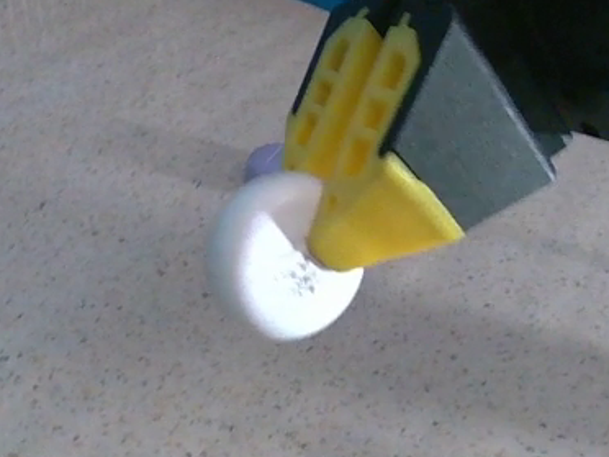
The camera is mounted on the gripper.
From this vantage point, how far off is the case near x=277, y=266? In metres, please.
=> Roughly 0.175 metres.
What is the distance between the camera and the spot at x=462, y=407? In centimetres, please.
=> Roughly 33.2 centimetres.
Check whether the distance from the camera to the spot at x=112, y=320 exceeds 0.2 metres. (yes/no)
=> Yes.
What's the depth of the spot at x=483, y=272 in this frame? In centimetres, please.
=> Roughly 41.1 centimetres.
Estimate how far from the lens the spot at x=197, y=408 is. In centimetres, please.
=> Roughly 31.0 centimetres.
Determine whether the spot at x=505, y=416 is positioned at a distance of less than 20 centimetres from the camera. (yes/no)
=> No.
